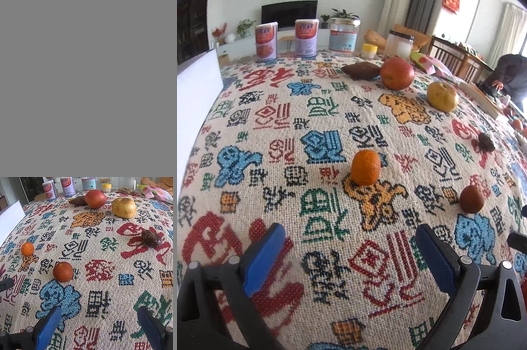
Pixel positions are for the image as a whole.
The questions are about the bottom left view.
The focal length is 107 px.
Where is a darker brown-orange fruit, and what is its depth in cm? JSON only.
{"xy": [62, 272], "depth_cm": 14.7}
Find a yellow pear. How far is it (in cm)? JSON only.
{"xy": [124, 207], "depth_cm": 21.4}
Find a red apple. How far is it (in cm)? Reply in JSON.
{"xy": [95, 199], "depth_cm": 24.9}
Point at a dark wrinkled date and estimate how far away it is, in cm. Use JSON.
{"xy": [151, 237], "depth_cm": 17.1}
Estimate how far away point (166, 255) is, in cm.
17.7
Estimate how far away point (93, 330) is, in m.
0.126
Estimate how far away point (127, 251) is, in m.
0.188
